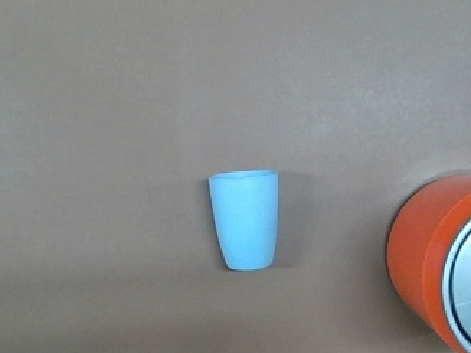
the light-blue cup at 245,198 real-world length ... 111 millimetres.
the light-blue cup at 245,198 z distance from camera ... 603 millimetres.
width of the light-blue cup at 245,198 ... 71 millimetres.
